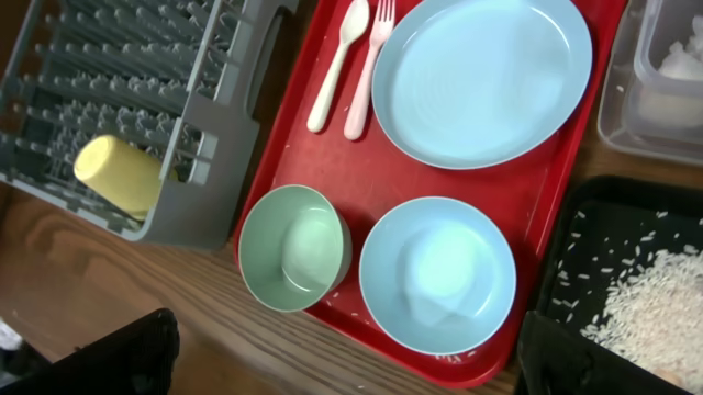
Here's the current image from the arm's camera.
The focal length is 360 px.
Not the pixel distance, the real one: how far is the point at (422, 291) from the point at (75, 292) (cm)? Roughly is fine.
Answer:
About 55 centimeters
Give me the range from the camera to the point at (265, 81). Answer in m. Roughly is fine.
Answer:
About 0.46 meters
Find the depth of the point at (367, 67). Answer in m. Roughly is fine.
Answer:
About 0.38 meters
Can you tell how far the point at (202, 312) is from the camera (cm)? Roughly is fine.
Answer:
About 43 centimeters
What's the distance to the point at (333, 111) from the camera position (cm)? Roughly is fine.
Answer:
About 40 centimeters
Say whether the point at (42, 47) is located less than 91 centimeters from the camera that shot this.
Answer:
Yes
